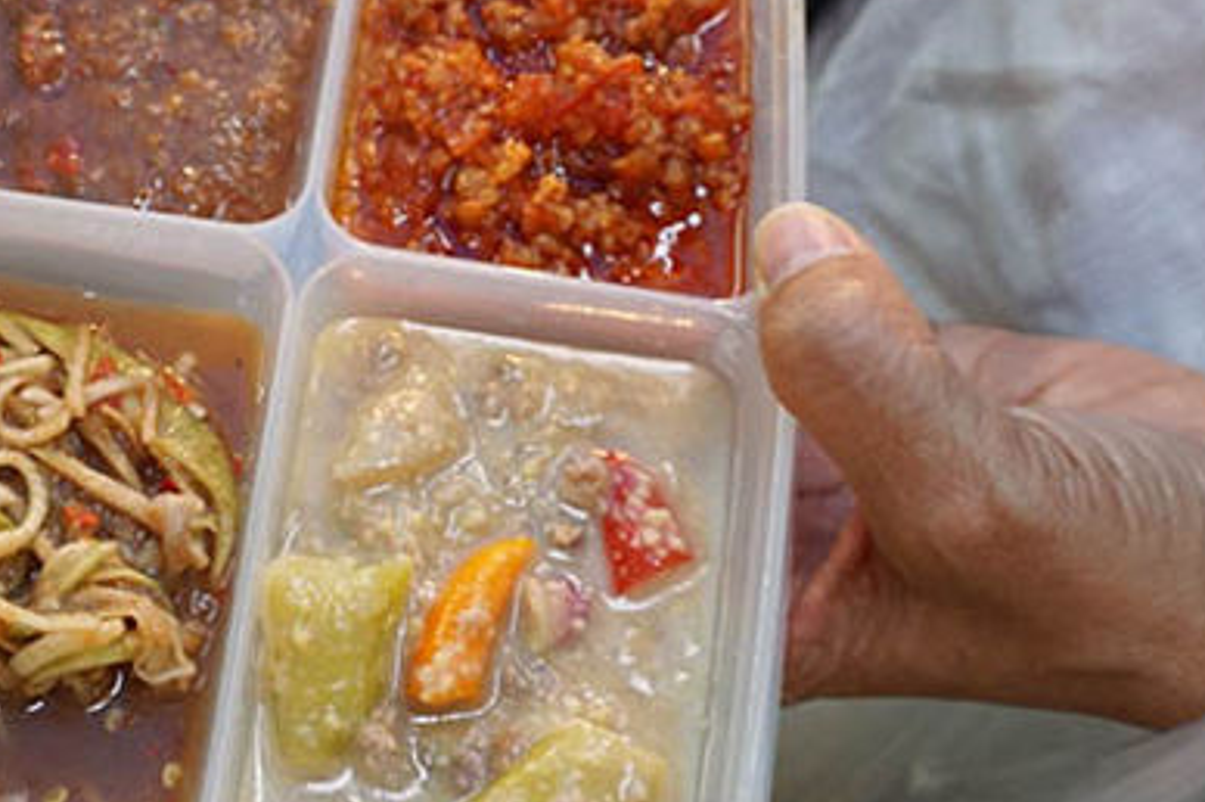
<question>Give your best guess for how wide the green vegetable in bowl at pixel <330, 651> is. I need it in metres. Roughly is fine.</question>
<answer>The green vegetable in bowl at pixel <330, 651>: about 0.02 metres.</answer>
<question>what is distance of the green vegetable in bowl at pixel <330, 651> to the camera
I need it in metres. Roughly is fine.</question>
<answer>Around 0.34 metres.</answer>
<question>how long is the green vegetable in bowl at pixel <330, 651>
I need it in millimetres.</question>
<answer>I'd say 38 millimetres.</answer>
